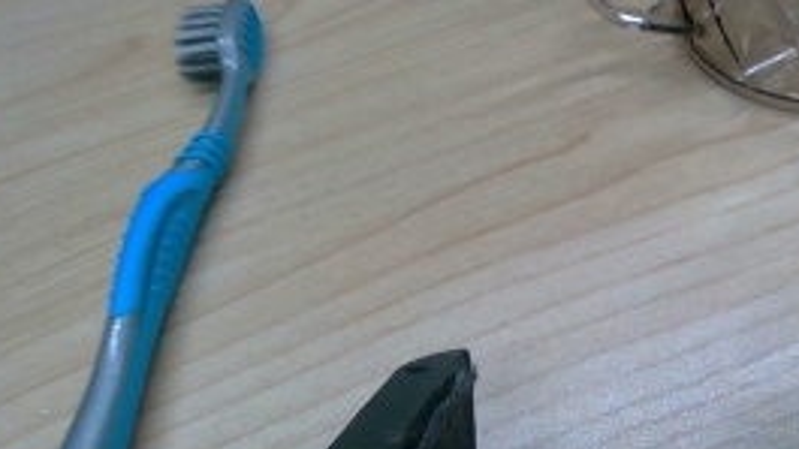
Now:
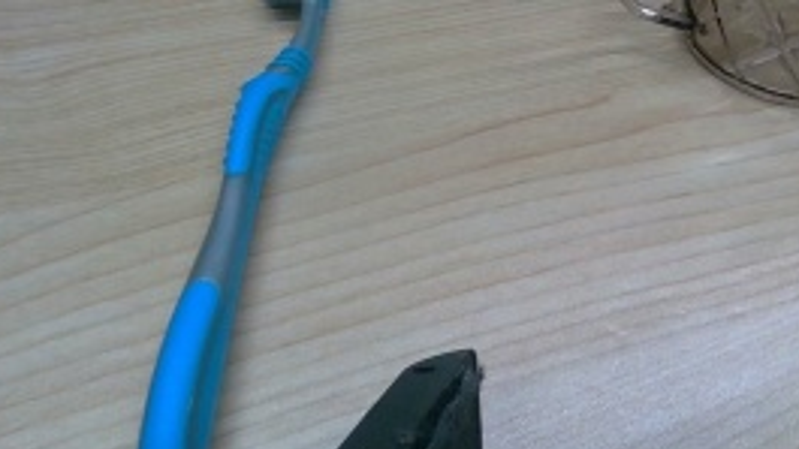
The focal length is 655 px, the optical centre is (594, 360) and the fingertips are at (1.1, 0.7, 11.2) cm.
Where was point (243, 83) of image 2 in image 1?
[144, 188]
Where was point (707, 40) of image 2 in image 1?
[708, 44]
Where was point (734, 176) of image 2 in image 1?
[750, 224]
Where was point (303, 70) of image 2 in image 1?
[217, 160]
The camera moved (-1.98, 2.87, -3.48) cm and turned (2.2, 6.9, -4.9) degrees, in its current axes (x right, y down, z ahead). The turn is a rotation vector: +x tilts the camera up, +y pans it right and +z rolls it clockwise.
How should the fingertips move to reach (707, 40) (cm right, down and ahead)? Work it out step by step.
In image 1: (708, 44)
Lens distortion: small
Without the rotation = (708, 44) rotated by (-2.2, -6.9, 4.9) degrees = (651, 86)
Shift in x = 651 − 707 = -56 px
Pixels from centre = 651 − 594 = 57 px
Depth = (focal length × move right − pixels from centre × move ahead) / shift = (655 × (-1.98) − 57 × (-3.48)) / (-56) = (-1296.9 − (-198.36)) / (-56) = -1098.54 / (-56) = 19.6 cm
Right of the camera = (x − centre x) × depth / focal length = (707 − 594) × 19.6 / 655 = 3.4 cm
Down from the camera = (y − centre y) × depth / focal length = (40 − 360) × 19.6 / 655 = -9.6 cm
Offset = (right, down, depth) − fingertips = (3.4, -9.6, 19.6) − (1.1, 0.7, 11.2) = (2.3, -10.3, 8.4) cm
Would closing now pinch that exact spot? no
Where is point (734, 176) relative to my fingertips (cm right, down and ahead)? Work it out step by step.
In image 1: (750, 224)
Lens distortion: small
Without the rotation = (750, 224) rotated by (-2.2, -6.9, 4.9) degrees = (677, 263)
Shift in y = 263 − 176 = 87 px
Pixels from centre = 263 − 360 = -97 px
Depth = (focal length × move down − pixels from centre × move ahead) / shift = (655 × 2.87 − (-97) × (-3.48)) / 87 = (1879.85 − 337.56) / 87 = 1542.29 / 87 = 17.7 cm
Right of the camera = (x − centre x) × depth / focal length = (734 − 594) × 17.7 / 655 = 3.8 cm
Down from the camera = (y − centre y) × depth / focal length = (176 − 360) × 17.7 / 655 = -5.0 cm
Offset = (right, down, depth) − fingertips = (3.8, -5.0, 17.7) − (1.1, 0.7, 11.2) = (2.7, -5.7, 6.5) cm
Would closing now pinch that exact spot? no
